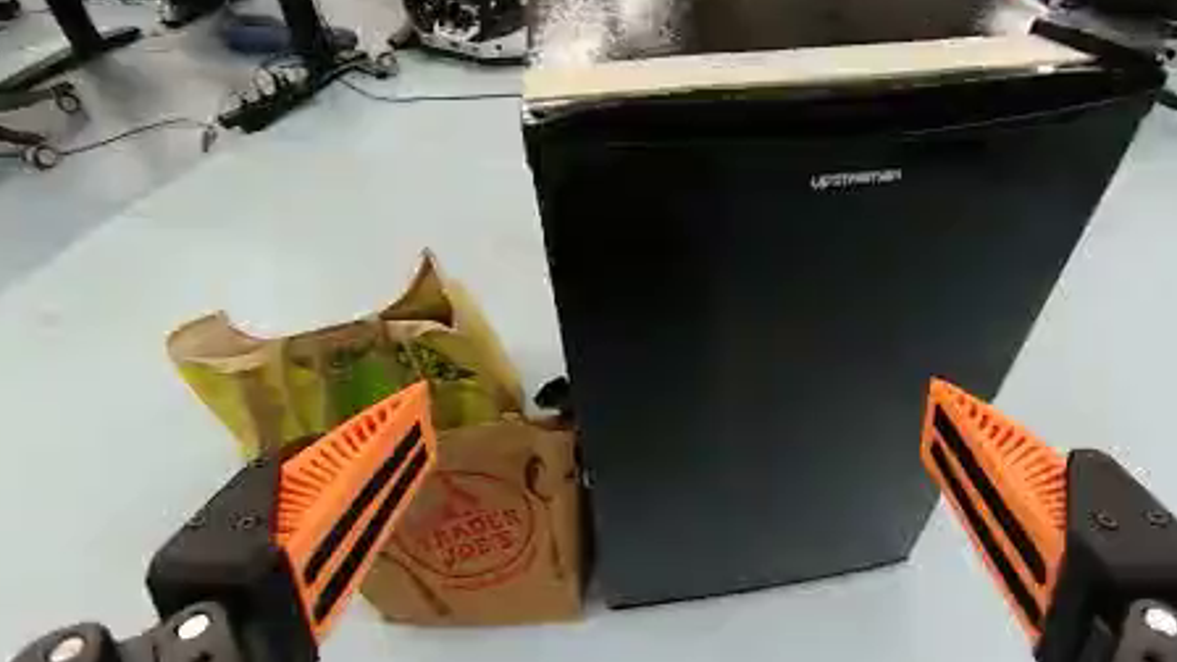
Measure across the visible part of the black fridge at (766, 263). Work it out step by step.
Actual size ≈ 43.8 cm
Opposite edges: (554, 279), (1075, 241)
Apparent size = √((1075 - 554)² + (279 - 241)²) = 522 px
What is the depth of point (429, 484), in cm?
78.2
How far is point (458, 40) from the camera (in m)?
2.268
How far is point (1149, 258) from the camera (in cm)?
146.5
